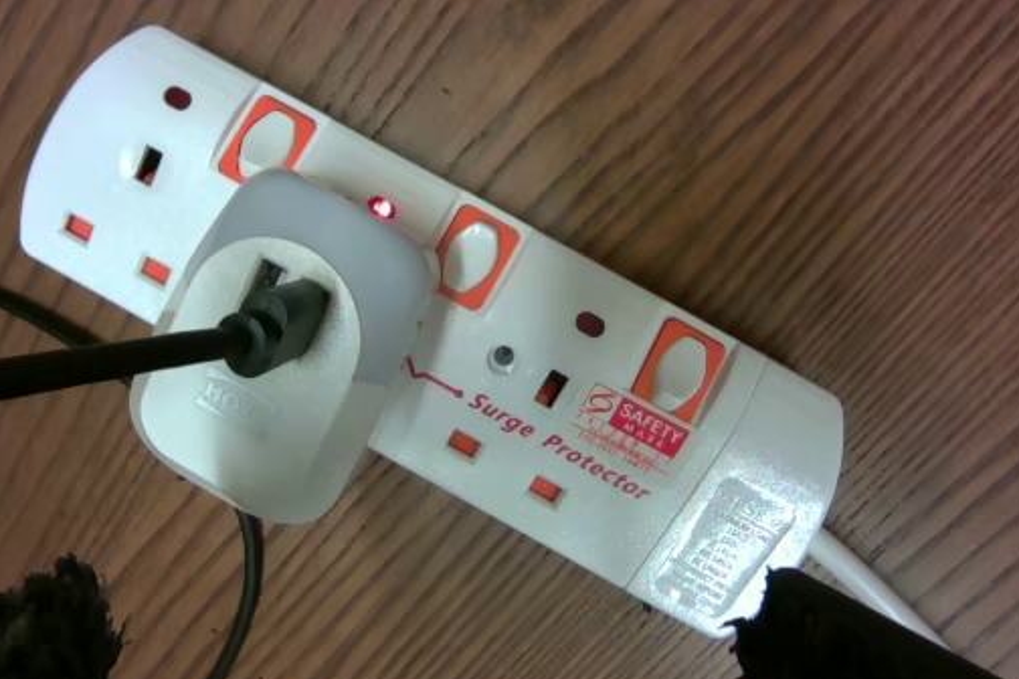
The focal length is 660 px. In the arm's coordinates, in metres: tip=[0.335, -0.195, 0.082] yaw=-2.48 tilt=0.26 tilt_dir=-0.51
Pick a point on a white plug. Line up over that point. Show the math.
White plug: pixel (284, 433)
Where the gripper would land: (471, 453)
Error right in the picture ≈ -0.034 m
Error up in the picture ≈ 0.014 m
Picture right, in the arm's axes = (cos(yaw), sin(yaw)) = (cos(-2.48), sin(-2.48)) = (-0.789, -0.614)
Picture up, in the arm's axes = (-sin(yaw), cos(yaw)) = (0.614, -0.789)
Move = error right × picture right + error up × picture up = -0.034 × (-0.789, -0.614) + 0.014 × (0.614, -0.789) = (0.035, 0.010) m
New position = tip + move = (0.335, -0.195) + (0.035, 0.010) = (0.370, -0.185) m
Distance to move = √(0.035² + 0.010²) = 0.036 m
Lined up already (within 0.02 m)? 0.036 ≥ 0.02, so no
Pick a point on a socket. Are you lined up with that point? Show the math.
Socket: pixel (589, 403)
Where the gripper would land: (471, 453)
Error right in the picture ≈ 0.027 m
Error up in the picture ≈ 0.013 m
Picture right, in the arm's axes = (cos(yaw), sin(yaw)) = (cos(-2.48), sin(-2.48)) = (-0.789, -0.614)
Picture up, in the arm's axes = (-sin(yaw), cos(yaw)) = (0.614, -0.789)
Move = error right × picture right + error up × picture up = 0.027 × (-0.789, -0.614) + 0.013 × (0.614, -0.789) = (-0.013, -0.027) m
New position = tip + move = (0.335, -0.195) + (-0.013, -0.027) = (0.322, -0.222) m
Distance to move = √((-0.013)² + (-0.027)²) = 0.030 m
Lined up (within 0.02 m)? 0.030 ≥ 0.02, so no
